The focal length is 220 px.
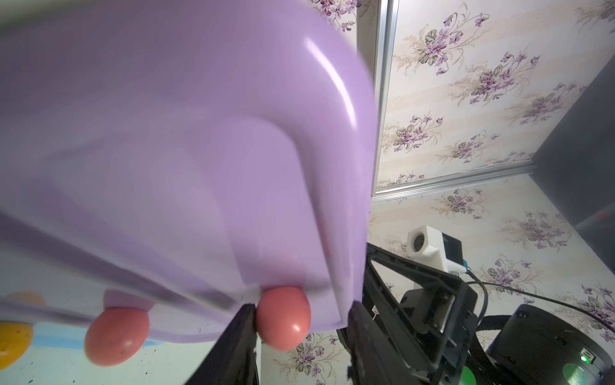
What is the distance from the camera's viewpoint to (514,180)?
76.6 cm

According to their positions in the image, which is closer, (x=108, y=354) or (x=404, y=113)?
(x=108, y=354)

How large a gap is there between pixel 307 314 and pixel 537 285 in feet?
2.714

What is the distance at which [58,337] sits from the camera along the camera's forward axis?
15.2cm

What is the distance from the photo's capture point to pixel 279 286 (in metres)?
0.096

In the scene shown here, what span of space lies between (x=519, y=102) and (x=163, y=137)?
86.0 cm

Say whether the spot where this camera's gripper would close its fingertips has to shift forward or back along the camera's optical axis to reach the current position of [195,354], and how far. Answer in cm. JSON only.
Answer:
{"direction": "forward", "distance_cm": 21.1}

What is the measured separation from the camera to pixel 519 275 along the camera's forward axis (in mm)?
605

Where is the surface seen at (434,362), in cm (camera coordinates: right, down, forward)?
(7.7, 9.5, 12.6)

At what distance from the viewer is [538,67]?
0.529 m

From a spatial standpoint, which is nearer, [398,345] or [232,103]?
[232,103]

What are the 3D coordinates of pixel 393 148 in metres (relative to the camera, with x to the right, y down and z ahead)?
(0.286, -0.122, 0.683)

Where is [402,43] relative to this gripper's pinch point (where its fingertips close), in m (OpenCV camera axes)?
(0.215, -0.347, 0.371)

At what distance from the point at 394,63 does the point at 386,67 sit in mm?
33

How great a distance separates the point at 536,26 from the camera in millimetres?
464

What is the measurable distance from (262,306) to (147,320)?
0.067 metres

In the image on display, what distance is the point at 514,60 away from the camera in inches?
20.18

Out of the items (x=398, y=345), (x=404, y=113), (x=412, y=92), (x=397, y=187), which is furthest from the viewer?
(x=397, y=187)

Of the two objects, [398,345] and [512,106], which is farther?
[512,106]

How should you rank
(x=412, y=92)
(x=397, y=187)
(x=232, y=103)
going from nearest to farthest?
(x=232, y=103) < (x=412, y=92) < (x=397, y=187)

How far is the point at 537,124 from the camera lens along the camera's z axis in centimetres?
65.3

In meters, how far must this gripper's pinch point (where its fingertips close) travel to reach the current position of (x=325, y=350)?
0.614

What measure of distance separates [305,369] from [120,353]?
2.016ft

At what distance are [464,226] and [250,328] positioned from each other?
83.6cm

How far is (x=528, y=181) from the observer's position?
29.63 inches

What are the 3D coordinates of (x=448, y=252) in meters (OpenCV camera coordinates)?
(0.142, 0.058, 0.211)

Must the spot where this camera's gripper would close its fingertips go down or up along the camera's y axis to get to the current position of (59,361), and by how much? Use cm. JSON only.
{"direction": "down", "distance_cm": 7.2}
